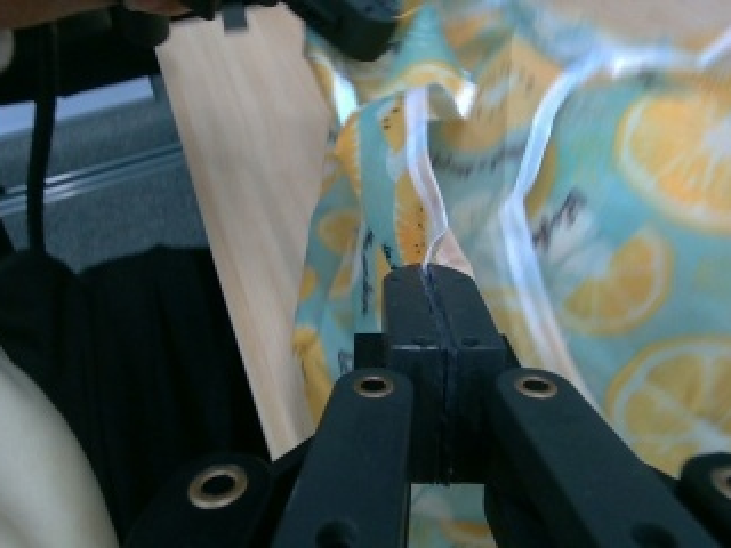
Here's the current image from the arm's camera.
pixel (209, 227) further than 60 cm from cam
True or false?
False.
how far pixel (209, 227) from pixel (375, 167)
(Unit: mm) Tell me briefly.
Pixel (209, 227) and pixel (375, 167) sit about 178 mm from each other.
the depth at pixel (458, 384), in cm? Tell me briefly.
Seen from the camera, pixel (458, 384) lies at a depth of 8 cm.
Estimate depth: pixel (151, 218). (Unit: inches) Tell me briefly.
From the lens, pixel (151, 218) is about 45 in away.
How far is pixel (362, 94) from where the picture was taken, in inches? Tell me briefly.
Seen from the camera, pixel (362, 94) lies at a depth of 7 in.
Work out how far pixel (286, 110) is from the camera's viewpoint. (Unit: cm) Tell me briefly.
Pixel (286, 110) is at a depth of 36 cm.
